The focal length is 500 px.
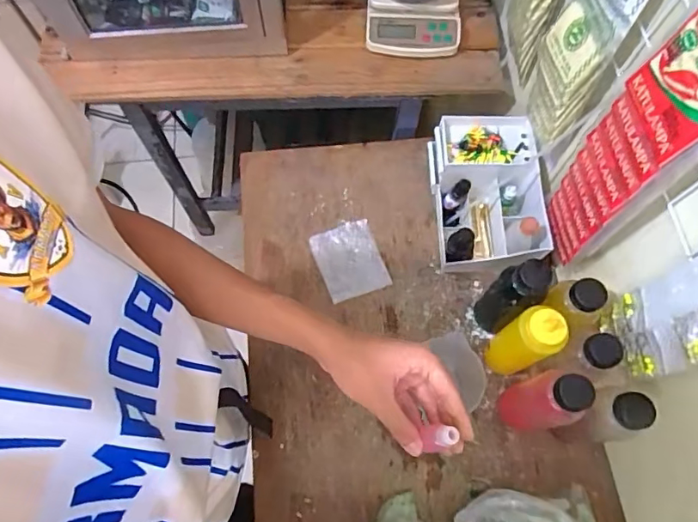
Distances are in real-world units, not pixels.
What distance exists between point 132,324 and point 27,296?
10.1cm

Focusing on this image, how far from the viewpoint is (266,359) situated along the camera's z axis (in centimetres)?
74.4

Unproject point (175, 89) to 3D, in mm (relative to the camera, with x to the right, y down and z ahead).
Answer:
(-282, -279, 812)

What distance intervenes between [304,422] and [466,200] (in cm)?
42.1

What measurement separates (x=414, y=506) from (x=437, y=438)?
298 mm

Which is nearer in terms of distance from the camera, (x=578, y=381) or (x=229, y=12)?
(x=578, y=381)

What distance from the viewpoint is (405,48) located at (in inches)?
32.62

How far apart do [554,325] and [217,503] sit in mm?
411

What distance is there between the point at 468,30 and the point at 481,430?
663 mm

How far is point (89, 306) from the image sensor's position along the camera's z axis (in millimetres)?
294

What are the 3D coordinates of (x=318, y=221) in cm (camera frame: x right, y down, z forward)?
(-5.1, -6.5, 82.5)

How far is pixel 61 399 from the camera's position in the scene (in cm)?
25.9

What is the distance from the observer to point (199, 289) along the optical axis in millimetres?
463

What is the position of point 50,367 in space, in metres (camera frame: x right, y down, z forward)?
(-0.154, 0.055, 0.258)

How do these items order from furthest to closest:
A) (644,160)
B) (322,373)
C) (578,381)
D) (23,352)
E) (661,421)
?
1. (322,373)
2. (661,421)
3. (578,381)
4. (644,160)
5. (23,352)

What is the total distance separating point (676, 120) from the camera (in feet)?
1.451

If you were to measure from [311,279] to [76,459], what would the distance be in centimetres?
52.7

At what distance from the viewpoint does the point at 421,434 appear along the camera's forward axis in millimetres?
454

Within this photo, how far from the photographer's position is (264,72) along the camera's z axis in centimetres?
85.3

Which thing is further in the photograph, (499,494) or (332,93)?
(332,93)

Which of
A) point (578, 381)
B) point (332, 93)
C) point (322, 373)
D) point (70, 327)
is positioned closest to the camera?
point (70, 327)

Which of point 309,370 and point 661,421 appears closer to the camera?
point 661,421

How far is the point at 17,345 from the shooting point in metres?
0.238
